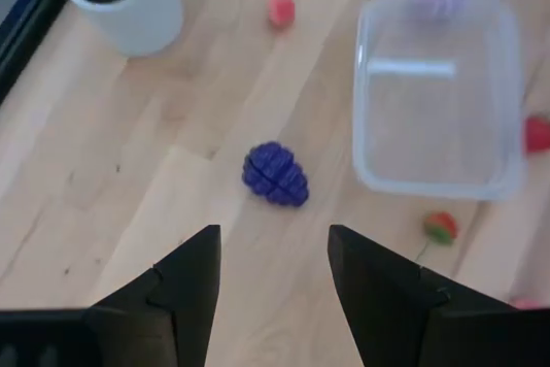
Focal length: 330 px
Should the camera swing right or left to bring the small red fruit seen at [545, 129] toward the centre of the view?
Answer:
right
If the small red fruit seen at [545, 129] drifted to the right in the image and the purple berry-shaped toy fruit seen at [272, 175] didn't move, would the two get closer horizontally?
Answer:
no
